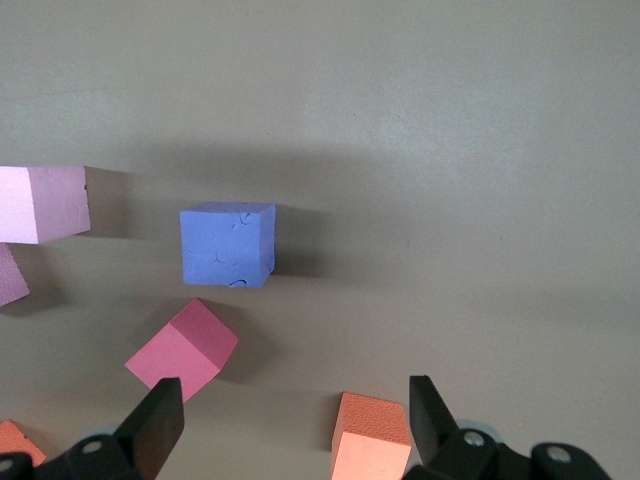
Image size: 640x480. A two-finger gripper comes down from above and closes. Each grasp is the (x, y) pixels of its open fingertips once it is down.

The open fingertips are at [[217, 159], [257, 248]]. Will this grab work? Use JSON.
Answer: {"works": false, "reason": "finger_hits_object"}

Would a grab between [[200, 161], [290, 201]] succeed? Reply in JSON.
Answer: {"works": false, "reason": "slips"}

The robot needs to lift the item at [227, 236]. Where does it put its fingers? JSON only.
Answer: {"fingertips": [[217, 191], [233, 288]]}

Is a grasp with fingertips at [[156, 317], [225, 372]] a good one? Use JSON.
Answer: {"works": true}

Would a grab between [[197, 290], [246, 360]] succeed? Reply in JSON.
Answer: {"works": false, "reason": "slips"}

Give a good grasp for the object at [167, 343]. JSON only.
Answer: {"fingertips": [[151, 320], [219, 379]]}

